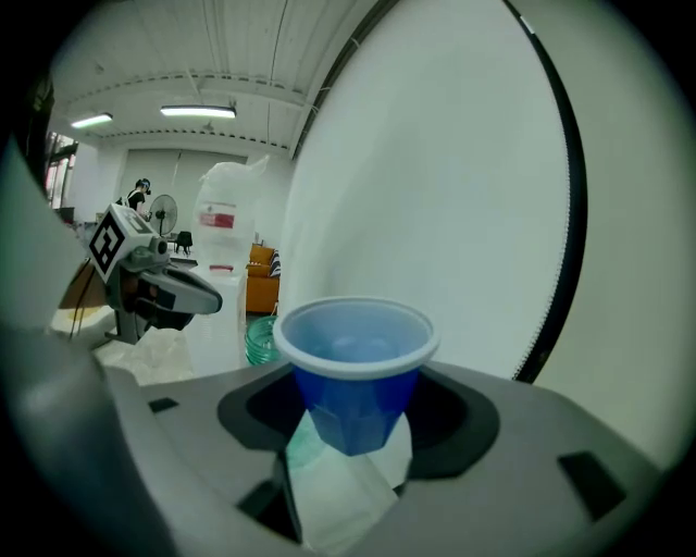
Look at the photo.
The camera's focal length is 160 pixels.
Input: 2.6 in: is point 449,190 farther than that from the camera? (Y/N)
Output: Y
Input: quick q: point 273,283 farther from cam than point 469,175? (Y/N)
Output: Y
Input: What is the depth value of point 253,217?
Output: It's 26.9 in away.
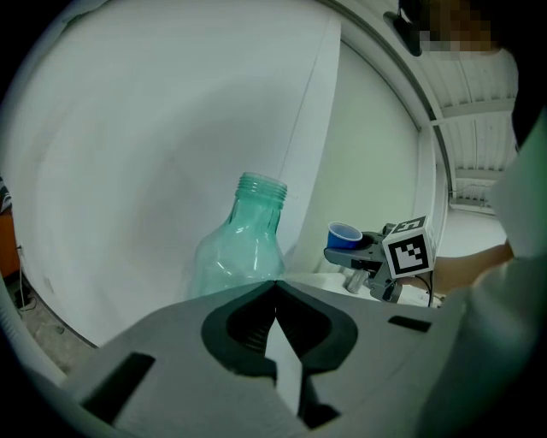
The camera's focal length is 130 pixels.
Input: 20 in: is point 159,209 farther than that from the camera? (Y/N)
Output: N
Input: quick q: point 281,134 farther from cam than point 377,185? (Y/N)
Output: N
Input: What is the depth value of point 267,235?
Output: It's 6.0 in away.
